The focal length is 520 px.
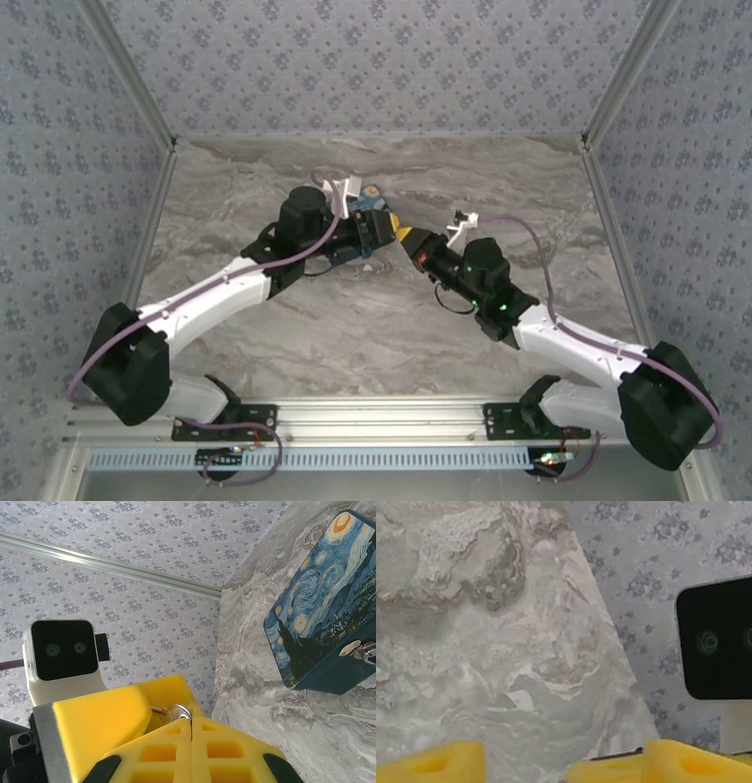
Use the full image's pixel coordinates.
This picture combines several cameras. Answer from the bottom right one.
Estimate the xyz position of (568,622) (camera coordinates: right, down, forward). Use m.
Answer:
(0.005, -0.023, 0.584)

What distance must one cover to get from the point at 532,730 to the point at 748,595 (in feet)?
1.091

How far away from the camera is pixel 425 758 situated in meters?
0.086

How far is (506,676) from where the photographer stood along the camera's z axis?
472 millimetres

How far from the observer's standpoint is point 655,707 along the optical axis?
29.67 inches

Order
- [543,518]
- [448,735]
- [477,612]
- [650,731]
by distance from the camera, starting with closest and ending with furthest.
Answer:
[448,735], [477,612], [543,518], [650,731]

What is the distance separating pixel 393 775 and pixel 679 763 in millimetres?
42

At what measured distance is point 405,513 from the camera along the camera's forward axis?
0.421 meters

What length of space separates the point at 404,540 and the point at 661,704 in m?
0.461

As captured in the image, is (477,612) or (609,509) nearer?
(477,612)

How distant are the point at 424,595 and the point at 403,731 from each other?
0.361 feet

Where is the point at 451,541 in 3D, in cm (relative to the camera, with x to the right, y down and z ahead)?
(-10.2, -9.0, 45.8)

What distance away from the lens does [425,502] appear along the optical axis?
0.444 metres

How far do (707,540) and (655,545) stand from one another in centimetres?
6.9

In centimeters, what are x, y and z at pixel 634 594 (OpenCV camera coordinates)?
(9.8, -6.7, 72.2)

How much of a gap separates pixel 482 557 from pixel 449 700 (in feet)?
0.488

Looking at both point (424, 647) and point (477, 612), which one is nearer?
point (424, 647)

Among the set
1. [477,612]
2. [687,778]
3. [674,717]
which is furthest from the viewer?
[674,717]

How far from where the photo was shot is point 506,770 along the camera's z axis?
0.440 meters

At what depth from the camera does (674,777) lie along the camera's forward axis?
79 mm

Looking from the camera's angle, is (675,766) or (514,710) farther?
(514,710)

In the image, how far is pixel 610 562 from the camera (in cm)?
72.4

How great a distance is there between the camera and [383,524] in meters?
0.397
